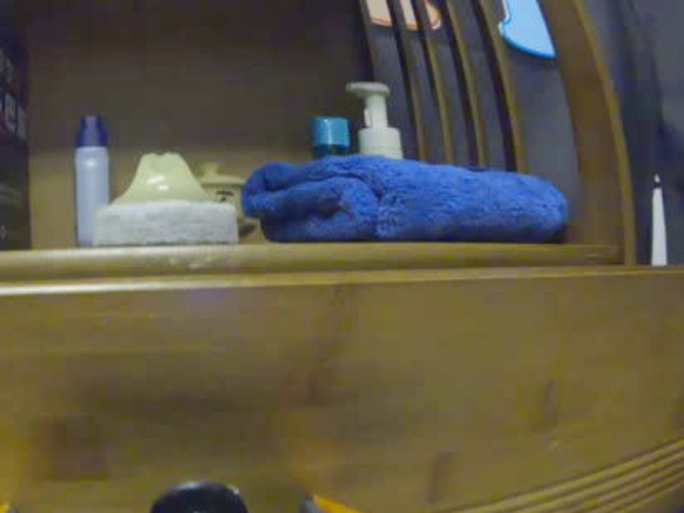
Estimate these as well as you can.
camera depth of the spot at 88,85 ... 52.3 cm
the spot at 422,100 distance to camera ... 53.0 cm
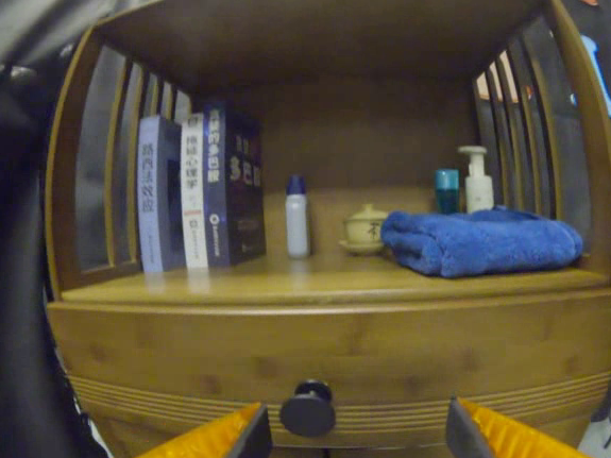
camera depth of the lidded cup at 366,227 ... 47.8 cm
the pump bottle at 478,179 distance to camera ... 47.7 cm
